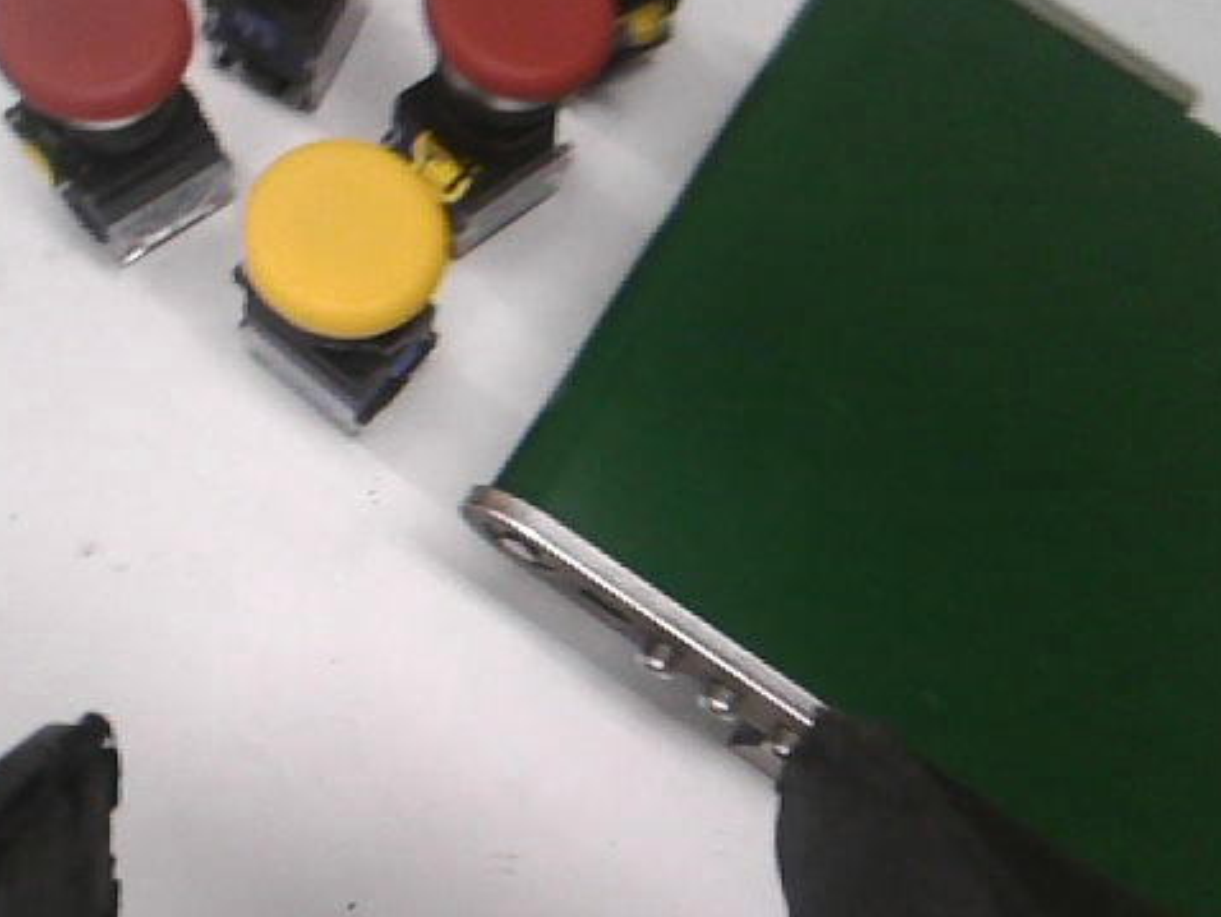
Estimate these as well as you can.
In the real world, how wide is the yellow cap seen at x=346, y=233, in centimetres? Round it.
I'd say 4 cm.
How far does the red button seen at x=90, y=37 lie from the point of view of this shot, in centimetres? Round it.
The depth is 23 cm.
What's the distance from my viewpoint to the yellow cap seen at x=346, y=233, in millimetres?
It's roughly 232 mm from the lens.
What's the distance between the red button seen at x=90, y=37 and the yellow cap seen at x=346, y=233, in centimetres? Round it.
Looks like 6 cm.
